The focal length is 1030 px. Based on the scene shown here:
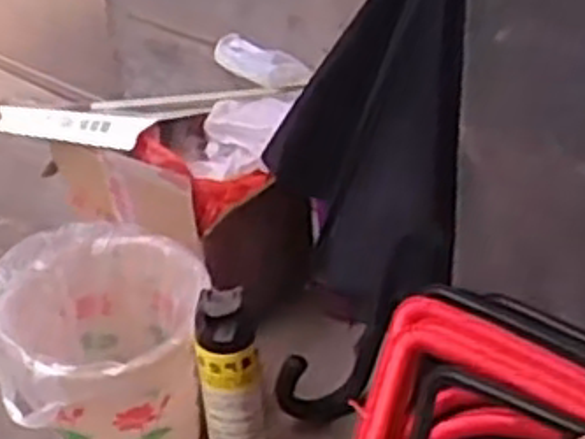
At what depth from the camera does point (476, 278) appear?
943 mm

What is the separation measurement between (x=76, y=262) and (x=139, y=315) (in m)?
0.105

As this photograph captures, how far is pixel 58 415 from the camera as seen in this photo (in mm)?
1088

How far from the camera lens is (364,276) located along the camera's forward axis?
3.469 feet

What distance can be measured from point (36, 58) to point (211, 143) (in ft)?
2.297

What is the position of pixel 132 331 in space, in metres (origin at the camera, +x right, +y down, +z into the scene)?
(-0.196, 0.137, 1.255)

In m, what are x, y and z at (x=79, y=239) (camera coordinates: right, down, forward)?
(-0.247, 0.024, 1.178)

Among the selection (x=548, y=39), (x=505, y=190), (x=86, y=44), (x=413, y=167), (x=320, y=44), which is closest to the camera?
(x=548, y=39)

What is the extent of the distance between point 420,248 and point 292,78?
31.3 cm

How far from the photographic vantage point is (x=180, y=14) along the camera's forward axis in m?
1.379

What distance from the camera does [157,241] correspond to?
46.78 inches

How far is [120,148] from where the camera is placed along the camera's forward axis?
4.046ft

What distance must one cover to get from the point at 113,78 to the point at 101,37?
0.222ft

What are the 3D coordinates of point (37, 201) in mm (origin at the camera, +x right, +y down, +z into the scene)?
(-426, -31, 1690)

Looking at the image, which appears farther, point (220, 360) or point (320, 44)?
point (320, 44)

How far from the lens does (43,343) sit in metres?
1.235

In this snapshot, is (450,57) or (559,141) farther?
(450,57)

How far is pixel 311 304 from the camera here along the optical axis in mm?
1306

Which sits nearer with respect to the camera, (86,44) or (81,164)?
(81,164)

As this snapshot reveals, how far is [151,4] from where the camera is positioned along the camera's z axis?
4.632 ft

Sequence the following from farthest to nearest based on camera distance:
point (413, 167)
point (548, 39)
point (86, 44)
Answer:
point (86, 44), point (413, 167), point (548, 39)

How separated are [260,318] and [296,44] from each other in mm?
345

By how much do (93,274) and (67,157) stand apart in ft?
0.637
